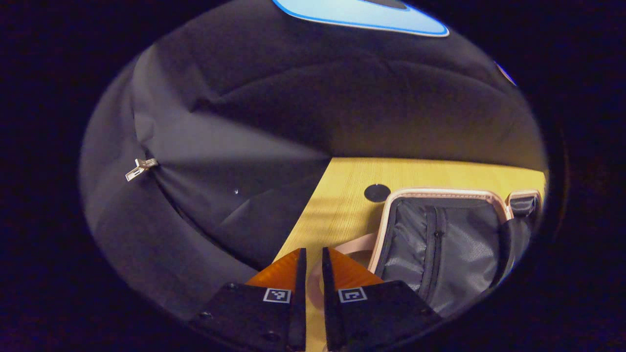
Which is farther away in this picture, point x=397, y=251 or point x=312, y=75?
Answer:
point x=312, y=75
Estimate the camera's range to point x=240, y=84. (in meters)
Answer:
~0.224 meters
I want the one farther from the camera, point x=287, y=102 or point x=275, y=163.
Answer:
point x=275, y=163
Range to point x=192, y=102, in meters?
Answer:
~0.266 meters
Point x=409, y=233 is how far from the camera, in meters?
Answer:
~0.155 meters
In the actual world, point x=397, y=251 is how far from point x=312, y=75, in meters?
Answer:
~0.296 meters
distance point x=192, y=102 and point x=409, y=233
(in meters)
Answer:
~0.533 meters
